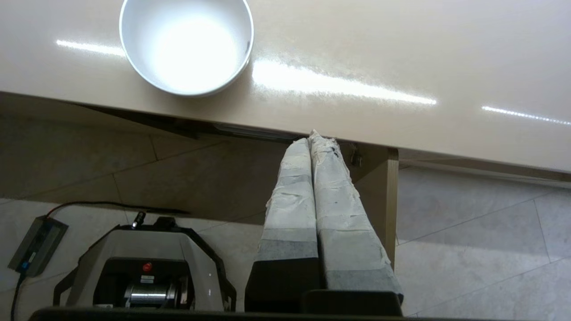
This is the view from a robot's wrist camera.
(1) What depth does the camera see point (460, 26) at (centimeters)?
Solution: 34.5 cm
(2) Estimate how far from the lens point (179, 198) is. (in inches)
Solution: 47.5 in
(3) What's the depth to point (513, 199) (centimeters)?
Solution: 137.9 cm
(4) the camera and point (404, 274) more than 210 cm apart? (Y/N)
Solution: N
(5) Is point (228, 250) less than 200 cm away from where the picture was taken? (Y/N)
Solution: Y
